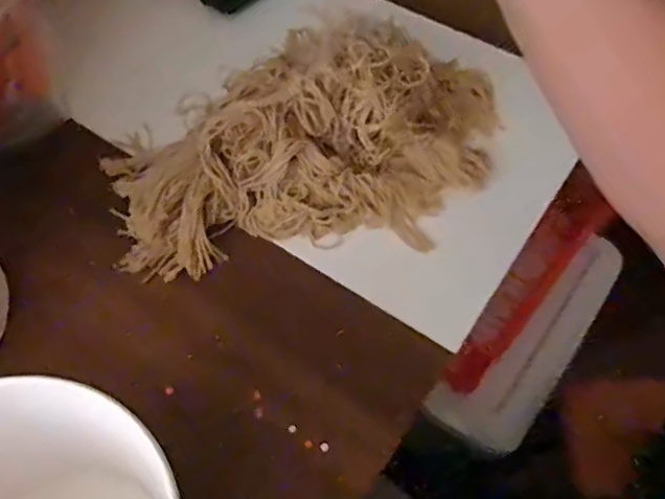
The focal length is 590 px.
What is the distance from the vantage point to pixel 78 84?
0.626 m

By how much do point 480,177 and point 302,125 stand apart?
16.0 cm

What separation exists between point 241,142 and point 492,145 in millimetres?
236

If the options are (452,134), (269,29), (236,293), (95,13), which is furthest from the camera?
(269,29)

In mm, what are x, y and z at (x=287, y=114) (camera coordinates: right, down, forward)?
(-37, -107, 476)

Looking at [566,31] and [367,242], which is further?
[367,242]

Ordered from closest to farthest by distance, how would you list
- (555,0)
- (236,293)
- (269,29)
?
(555,0) < (236,293) < (269,29)

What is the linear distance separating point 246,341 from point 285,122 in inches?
6.93

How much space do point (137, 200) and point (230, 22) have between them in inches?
11.91

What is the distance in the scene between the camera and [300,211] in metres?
0.481

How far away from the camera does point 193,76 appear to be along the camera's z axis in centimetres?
68.3

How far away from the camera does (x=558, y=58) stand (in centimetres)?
32.4

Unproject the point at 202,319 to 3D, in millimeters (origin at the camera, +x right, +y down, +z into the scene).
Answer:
(-100, 54, 442)

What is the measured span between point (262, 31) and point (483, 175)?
12.63 inches

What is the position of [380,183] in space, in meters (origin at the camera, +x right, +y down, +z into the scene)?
(0.039, -0.055, 0.509)

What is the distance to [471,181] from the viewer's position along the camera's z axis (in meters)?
0.521

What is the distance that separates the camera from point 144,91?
66.5 cm

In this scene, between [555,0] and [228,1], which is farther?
[228,1]

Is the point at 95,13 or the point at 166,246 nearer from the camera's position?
the point at 166,246

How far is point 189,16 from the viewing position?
0.659m

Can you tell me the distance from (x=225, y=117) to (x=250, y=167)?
0.044m

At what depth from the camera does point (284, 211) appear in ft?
1.580

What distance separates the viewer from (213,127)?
478mm
